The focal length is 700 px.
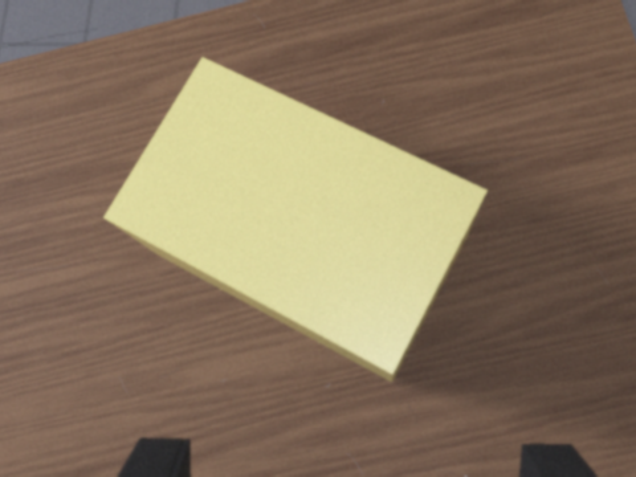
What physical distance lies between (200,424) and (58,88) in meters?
0.127

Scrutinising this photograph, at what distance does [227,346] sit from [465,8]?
137mm

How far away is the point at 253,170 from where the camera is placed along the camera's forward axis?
184 mm

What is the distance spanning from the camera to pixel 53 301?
0.228m

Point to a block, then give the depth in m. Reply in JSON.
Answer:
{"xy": [298, 215], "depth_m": 0.180}

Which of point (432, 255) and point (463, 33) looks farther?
point (463, 33)

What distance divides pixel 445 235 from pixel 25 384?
141 millimetres

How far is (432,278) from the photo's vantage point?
0.173 metres

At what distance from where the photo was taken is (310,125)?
186 millimetres

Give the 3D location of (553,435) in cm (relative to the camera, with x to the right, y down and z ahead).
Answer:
(6.8, 5.7, 20.3)

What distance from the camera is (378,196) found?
179mm

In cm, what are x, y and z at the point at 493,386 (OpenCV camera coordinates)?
(5.2, 4.4, 20.8)

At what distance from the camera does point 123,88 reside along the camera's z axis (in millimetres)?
244

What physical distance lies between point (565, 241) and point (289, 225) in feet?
0.298

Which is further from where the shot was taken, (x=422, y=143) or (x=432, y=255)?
(x=422, y=143)

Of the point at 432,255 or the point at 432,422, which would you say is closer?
the point at 432,255

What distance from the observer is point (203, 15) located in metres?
0.248

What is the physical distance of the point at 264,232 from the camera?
7.08 inches
